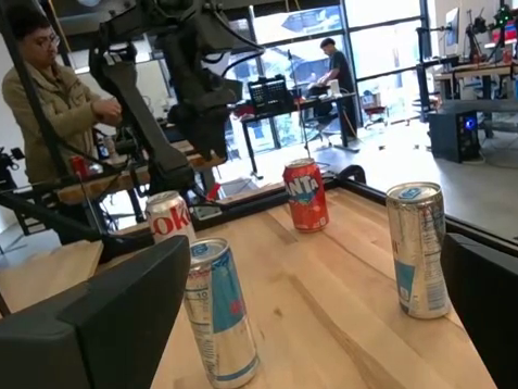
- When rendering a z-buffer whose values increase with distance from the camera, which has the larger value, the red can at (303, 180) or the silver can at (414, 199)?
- the red can
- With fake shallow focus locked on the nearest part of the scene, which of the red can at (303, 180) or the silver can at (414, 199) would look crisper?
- the silver can
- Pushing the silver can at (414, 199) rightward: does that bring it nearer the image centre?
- no
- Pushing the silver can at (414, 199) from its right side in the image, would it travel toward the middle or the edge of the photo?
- the middle
